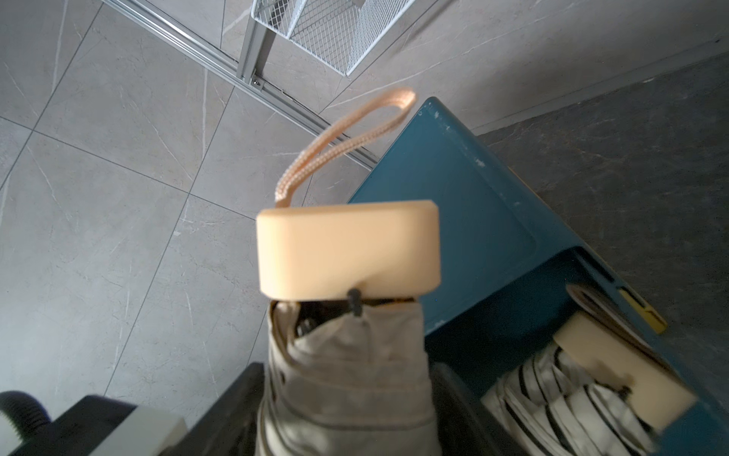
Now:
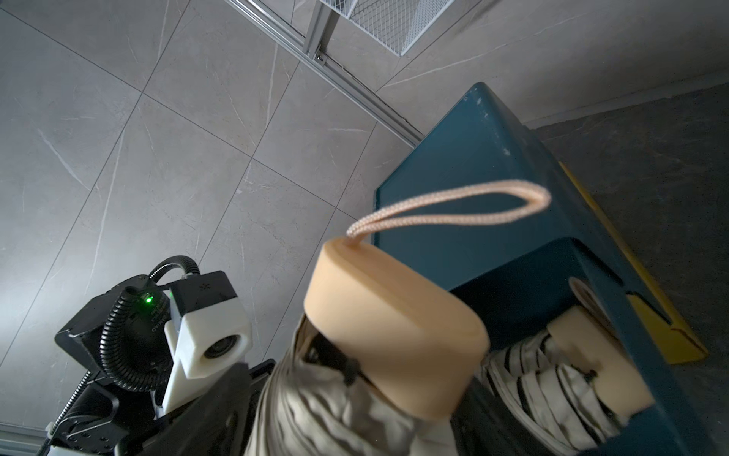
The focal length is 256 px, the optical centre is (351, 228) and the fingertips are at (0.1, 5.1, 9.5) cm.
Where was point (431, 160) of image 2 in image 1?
[397, 177]
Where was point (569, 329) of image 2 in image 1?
[585, 342]
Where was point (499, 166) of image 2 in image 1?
[476, 177]
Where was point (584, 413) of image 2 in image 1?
[628, 436]
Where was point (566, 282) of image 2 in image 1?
[563, 288]
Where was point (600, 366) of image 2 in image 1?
[632, 381]
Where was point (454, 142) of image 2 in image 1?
[419, 157]
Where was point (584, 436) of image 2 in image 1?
out of view
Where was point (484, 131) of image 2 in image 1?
[449, 143]
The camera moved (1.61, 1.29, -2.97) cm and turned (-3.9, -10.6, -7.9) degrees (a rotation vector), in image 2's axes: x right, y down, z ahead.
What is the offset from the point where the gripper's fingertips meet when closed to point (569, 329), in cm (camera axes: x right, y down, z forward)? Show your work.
Same point in image 1: (585, 342)
Lens distortion: small
With the camera's turn undone = (585, 342) rotated by (3.9, 10.6, 7.9) degrees = (657, 383)
Shift in x = 657 - 569 = 88 px
Pixels from centre = 657 - 351 = 306 px
Depth = (focal length × move right - pixels from centre × move ahead) / shift = (256 × 1.61 - 306 × (-2.97)) / 88 = (412.16 - (-908.82)) / 88 = 1320.98 / 88 = 15.0 cm
Right of the camera ≈ 12.9 cm
Down from the camera ≈ 5.5 cm
Offset = (right, down, depth) - fingertips = (12.9, 5.5, 15.0) - (0.1, 5.1, 9.5) = (12.8, 0.4, 5.5) cm
Between the fingers? no
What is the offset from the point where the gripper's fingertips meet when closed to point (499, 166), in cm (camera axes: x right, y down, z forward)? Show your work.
Same point in image 1: (476, 177)
Lens distortion: small
With the camera's turn undone = (476, 177) rotated by (3.9, 10.6, 7.9) degrees = (552, 175)
Shift in x = 552 - 499 = 53 px
Pixels from centre = 552 - 351 = 201 px
Depth = (focal length × move right - pixels from centre × move ahead) / shift = (256 × 1.61 - 201 × (-2.97)) / 53 = (412.16 - (-596.97)) / 53 = 1009.13 / 53 = 19.0 cm
Right of the camera ≈ 11.0 cm
Down from the camera ≈ -4.3 cm
Offset = (right, down, depth) - fingertips = (11.0, -4.3, 19.0) - (0.1, 5.1, 9.5) = (10.9, -9.4, 9.5) cm
Between the fingers? no
